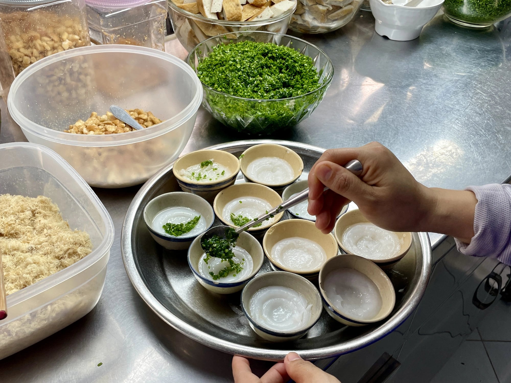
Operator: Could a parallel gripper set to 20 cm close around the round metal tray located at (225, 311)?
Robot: Nope
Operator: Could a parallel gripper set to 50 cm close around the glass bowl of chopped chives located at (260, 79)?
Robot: Yep
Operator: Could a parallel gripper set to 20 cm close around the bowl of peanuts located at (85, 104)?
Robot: Nope
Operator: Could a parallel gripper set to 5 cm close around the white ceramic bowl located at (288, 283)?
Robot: Nope
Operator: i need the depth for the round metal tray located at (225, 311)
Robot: 70.4 cm
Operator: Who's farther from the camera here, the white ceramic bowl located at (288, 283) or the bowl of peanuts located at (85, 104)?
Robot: The bowl of peanuts
